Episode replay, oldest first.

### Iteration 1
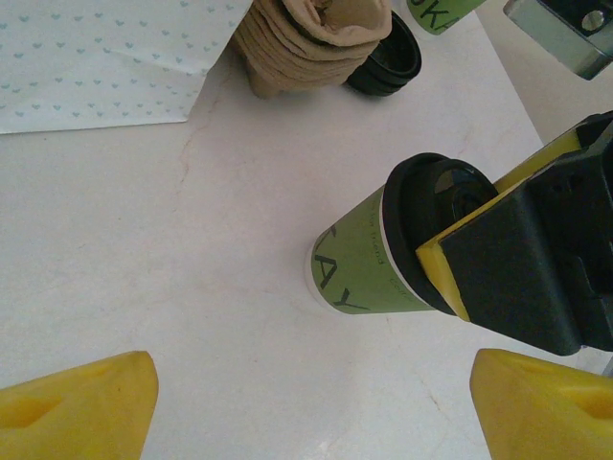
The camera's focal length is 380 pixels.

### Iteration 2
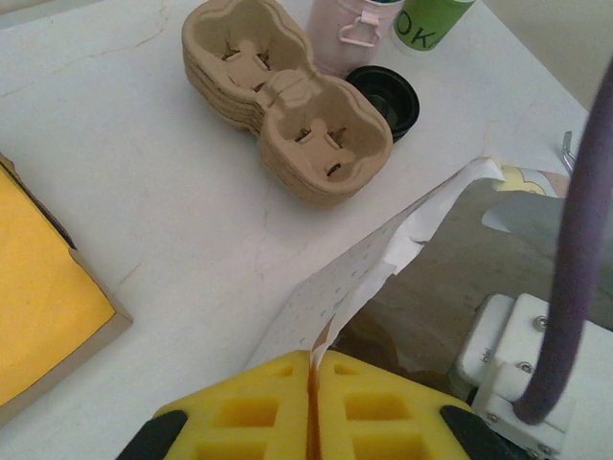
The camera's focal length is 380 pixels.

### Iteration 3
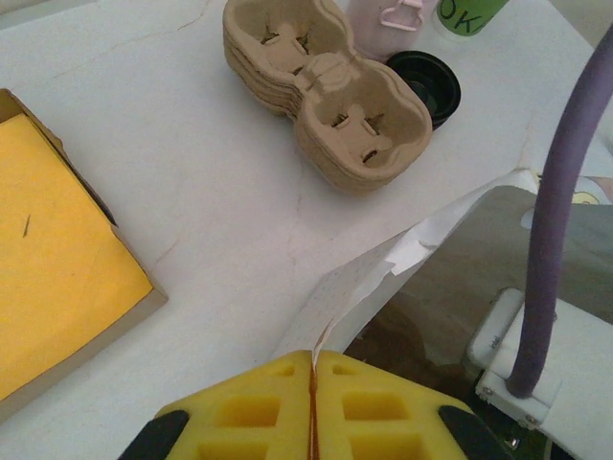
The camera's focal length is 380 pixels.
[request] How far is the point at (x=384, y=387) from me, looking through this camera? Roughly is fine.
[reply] approximately 3 in
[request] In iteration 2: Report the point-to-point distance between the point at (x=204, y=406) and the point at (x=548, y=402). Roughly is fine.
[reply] approximately 3 in
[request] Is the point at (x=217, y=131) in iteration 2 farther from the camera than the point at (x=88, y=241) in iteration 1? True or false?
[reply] true
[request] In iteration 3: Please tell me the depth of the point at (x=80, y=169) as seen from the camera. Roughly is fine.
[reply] approximately 13 in
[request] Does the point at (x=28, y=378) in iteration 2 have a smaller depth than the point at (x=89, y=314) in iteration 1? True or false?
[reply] false
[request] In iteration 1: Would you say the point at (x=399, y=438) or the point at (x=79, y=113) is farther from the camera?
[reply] the point at (x=399, y=438)
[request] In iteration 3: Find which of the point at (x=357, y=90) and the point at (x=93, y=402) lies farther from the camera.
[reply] the point at (x=357, y=90)
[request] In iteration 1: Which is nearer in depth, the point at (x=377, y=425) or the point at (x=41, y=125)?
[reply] the point at (x=41, y=125)
